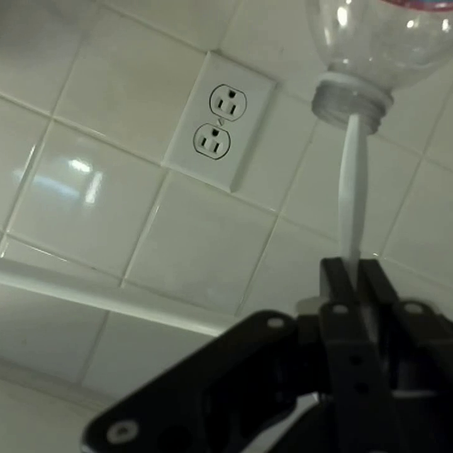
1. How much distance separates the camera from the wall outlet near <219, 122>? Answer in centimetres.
42.5 cm
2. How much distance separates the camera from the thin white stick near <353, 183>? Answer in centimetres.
17.1 cm
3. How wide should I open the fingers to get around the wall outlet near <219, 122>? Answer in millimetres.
70 mm
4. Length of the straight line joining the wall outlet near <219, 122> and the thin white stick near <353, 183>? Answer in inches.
11.0 in
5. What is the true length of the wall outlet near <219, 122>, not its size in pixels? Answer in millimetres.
112 mm
